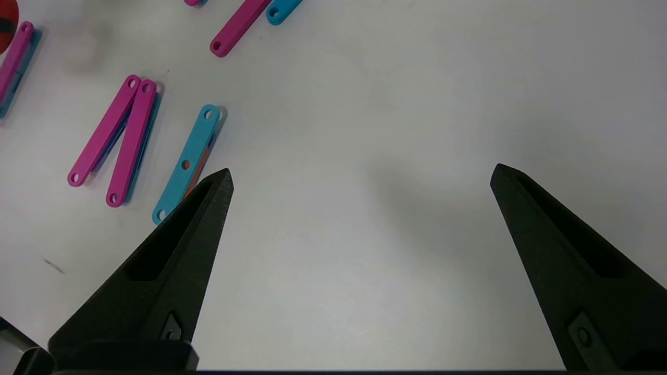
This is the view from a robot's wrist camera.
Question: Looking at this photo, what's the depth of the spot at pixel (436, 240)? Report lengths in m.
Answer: Its depth is about 0.25 m.

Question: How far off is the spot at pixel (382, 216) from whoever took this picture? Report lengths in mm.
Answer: Depth: 262 mm.

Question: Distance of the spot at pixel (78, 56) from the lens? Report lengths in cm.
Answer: Around 38 cm.

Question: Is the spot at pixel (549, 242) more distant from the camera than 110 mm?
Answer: no

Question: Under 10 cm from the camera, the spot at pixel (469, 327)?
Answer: no

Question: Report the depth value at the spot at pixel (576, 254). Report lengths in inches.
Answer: The depth is 3 in.

